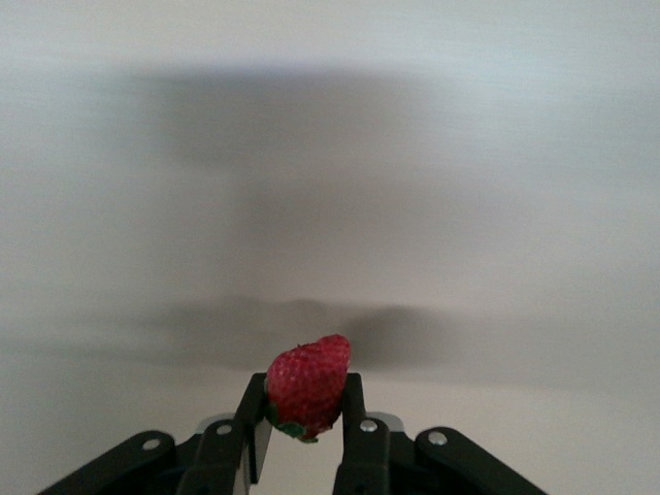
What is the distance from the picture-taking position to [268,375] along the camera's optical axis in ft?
0.46

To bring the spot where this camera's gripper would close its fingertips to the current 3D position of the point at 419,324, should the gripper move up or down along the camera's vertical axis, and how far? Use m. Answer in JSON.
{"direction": "up", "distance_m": 0.026}

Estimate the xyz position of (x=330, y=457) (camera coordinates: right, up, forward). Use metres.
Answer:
(-0.001, -0.110, 0.210)

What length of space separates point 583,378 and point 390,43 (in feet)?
0.55

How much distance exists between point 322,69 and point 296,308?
9.9cm

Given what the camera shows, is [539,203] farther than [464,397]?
No

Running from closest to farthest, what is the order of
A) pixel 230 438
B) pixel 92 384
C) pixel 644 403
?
pixel 230 438 → pixel 644 403 → pixel 92 384

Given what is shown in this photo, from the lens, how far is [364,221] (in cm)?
16.1

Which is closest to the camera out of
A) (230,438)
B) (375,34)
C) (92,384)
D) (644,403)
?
(230,438)

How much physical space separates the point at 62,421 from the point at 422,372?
0.20 meters

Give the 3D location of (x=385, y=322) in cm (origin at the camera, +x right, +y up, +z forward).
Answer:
(2.3, -3.3, 17.8)

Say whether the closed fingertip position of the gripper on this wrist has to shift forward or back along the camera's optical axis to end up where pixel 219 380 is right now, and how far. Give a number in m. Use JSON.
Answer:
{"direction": "forward", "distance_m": 0.033}

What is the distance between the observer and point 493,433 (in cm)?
19.6

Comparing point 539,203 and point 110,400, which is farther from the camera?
point 110,400

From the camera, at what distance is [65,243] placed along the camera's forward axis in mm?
175

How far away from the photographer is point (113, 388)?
0.20m

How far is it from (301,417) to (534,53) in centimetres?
14.5

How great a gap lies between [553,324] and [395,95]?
11.8 cm

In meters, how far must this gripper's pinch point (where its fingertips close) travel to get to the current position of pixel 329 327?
0.03

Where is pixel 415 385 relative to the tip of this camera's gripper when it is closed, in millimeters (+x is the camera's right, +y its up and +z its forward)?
(50, -5, 25)

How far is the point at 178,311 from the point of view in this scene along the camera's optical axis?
0.604 ft

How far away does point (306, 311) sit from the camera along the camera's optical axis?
179 mm

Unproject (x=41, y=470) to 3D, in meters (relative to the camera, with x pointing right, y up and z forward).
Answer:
(-0.169, -0.129, 0.230)

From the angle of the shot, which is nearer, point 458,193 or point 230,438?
point 230,438

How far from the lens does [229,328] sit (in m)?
0.18

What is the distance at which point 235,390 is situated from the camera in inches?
7.81
